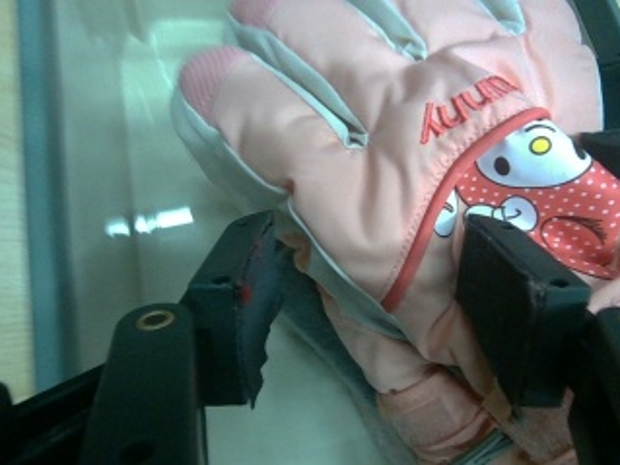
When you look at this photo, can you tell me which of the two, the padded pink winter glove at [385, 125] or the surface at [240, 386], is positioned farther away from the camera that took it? padded pink winter glove at [385, 125]
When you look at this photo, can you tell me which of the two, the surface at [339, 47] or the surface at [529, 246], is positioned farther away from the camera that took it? surface at [339, 47]
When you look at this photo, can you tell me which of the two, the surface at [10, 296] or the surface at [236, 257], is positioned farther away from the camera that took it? surface at [10, 296]
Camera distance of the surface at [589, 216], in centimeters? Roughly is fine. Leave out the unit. 9
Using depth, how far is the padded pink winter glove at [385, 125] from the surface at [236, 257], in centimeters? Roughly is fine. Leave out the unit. 5
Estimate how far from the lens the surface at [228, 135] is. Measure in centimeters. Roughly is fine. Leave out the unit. 11
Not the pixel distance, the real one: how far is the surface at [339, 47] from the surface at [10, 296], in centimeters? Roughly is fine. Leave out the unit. 14
